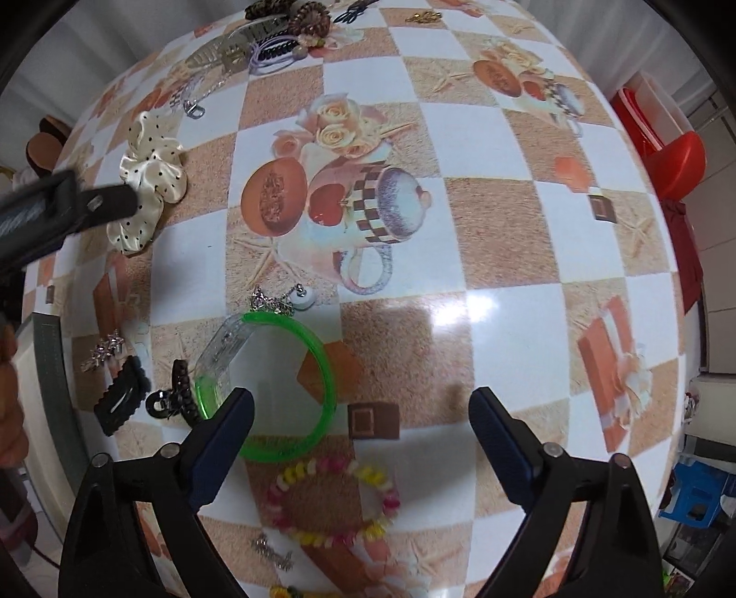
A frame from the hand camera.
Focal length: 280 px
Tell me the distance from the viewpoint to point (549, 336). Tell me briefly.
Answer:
I'd say 13 centimetres.
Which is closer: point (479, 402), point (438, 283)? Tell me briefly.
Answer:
Point (479, 402).
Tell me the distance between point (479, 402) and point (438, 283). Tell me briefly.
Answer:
Around 6 centimetres, point to point.
